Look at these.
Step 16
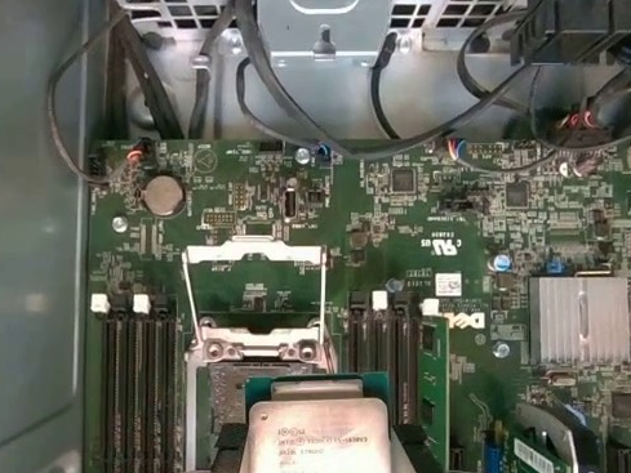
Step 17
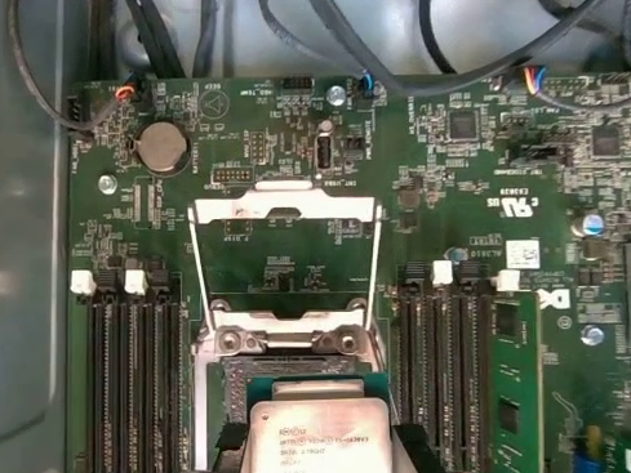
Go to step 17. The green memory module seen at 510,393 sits 18.6 cm from the camera.
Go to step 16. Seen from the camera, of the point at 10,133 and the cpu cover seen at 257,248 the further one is the cpu cover seen at 257,248.
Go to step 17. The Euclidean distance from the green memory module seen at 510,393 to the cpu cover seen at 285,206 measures 10.9 cm.
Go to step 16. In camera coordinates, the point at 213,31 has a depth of 27.0 cm.
